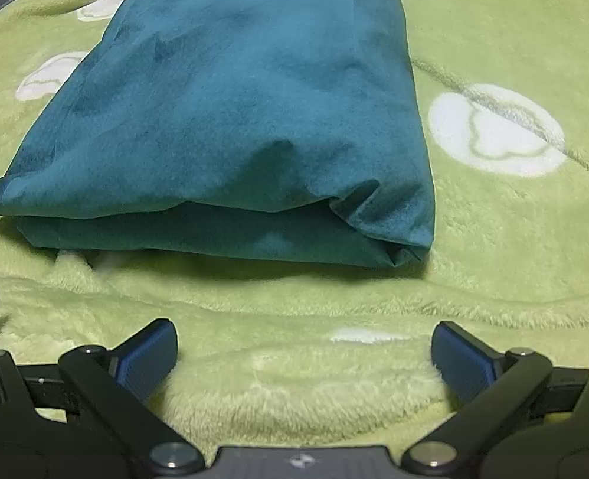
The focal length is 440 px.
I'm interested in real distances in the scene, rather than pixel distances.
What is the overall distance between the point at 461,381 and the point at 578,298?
7.4 cm

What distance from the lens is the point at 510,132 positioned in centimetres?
21.3

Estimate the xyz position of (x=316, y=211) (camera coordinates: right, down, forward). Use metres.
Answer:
(0.008, -0.010, 0.156)

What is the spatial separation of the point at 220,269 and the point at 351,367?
0.077 metres

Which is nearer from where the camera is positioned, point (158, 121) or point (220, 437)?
point (220, 437)

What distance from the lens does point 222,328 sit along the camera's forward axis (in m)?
0.143

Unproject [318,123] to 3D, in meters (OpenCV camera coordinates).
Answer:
(0.008, -0.040, 0.148)

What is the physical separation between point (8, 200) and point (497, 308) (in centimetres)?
22.0

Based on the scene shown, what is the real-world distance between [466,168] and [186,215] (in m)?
0.132

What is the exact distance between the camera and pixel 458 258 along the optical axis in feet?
0.553

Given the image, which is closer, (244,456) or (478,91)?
(244,456)

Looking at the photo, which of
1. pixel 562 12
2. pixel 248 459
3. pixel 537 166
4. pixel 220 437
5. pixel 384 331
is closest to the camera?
pixel 248 459

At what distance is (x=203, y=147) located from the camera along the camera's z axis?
0.146 meters

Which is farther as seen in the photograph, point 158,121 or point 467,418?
point 158,121

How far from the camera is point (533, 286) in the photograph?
0.506 feet

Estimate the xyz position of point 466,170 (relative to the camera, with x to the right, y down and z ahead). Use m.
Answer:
(0.083, -0.033, 0.200)

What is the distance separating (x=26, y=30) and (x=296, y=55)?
45.0 centimetres

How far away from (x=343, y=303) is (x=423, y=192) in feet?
0.164

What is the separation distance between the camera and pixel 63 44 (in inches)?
14.55

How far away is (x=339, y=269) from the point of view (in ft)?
0.560

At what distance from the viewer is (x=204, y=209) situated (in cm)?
16.3

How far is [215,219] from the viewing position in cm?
16.4

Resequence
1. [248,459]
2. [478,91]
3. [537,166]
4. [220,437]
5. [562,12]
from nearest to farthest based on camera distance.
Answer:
[248,459], [220,437], [537,166], [478,91], [562,12]
